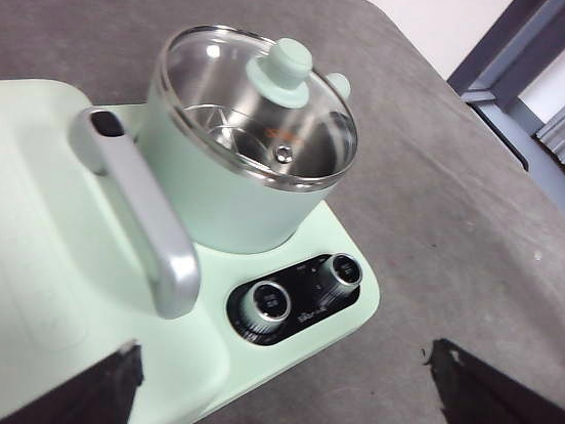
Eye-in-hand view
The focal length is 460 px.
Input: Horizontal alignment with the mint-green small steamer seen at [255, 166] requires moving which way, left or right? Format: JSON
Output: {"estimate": "left"}
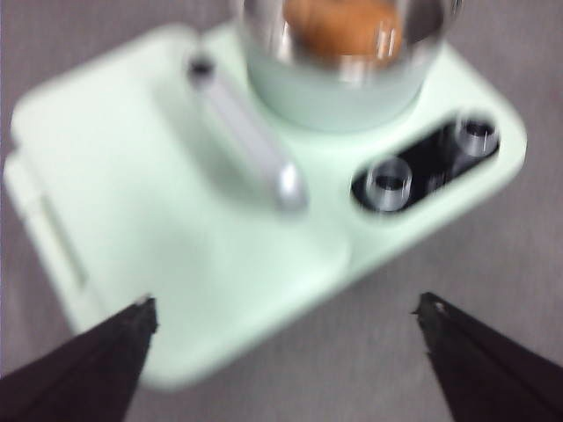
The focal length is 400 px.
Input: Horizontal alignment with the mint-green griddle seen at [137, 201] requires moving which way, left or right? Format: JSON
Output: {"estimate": "left"}
